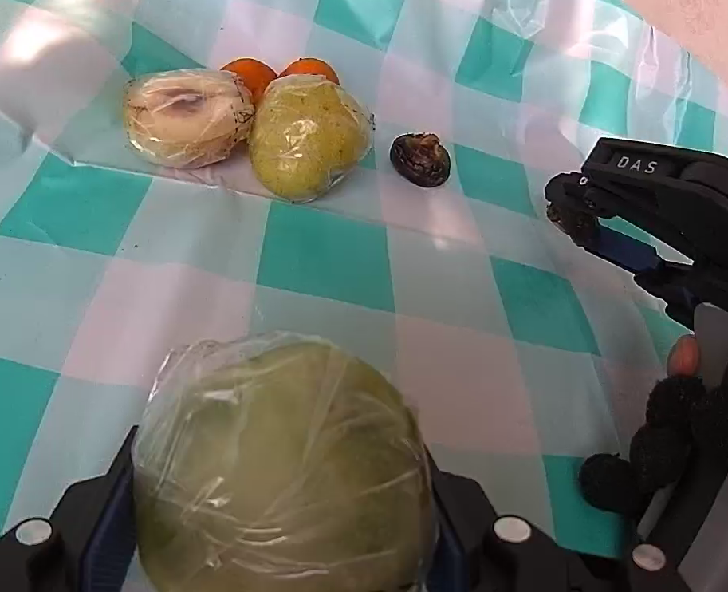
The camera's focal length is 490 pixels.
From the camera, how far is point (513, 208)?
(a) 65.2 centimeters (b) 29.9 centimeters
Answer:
(b) 29.9 centimeters
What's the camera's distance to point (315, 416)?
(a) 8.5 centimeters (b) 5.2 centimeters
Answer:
(a) 8.5 centimeters
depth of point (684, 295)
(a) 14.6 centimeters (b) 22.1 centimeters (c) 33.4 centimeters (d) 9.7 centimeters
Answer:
(b) 22.1 centimeters
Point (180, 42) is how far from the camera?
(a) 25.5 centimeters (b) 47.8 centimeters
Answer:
(a) 25.5 centimeters
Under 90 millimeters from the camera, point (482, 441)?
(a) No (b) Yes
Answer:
(a) No
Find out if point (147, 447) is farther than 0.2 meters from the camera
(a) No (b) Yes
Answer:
(a) No
